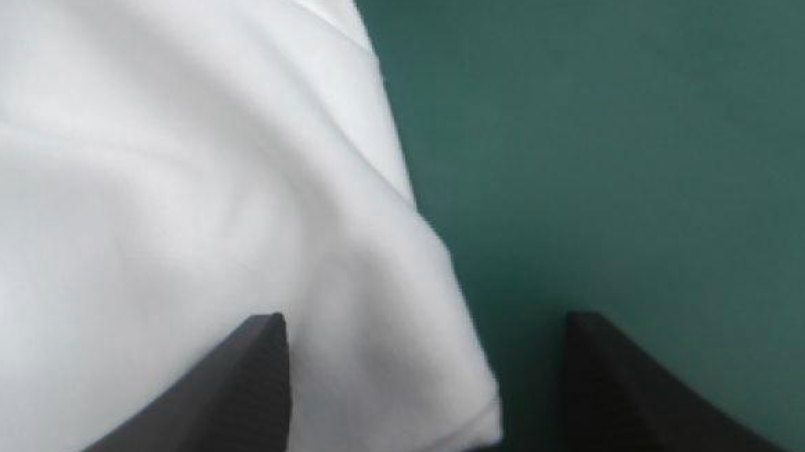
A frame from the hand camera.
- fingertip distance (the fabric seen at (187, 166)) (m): 0.061
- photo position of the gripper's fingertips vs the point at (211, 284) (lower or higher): lower
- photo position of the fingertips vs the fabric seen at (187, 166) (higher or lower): lower
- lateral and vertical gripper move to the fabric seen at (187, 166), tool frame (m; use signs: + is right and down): -0.047, -0.028
